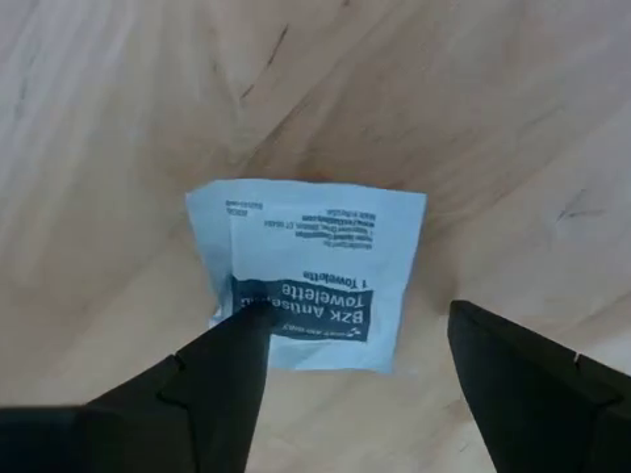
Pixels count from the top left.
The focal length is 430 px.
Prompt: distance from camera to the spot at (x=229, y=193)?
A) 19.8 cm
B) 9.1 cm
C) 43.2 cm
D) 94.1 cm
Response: B

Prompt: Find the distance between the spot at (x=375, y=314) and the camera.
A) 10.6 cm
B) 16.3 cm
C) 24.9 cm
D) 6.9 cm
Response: A

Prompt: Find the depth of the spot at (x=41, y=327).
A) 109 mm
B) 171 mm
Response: A

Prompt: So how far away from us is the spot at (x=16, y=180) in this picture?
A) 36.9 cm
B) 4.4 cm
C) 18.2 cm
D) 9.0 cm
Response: D

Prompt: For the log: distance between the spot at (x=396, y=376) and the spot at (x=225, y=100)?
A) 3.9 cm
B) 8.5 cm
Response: B

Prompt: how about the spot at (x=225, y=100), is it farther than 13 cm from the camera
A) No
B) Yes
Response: A

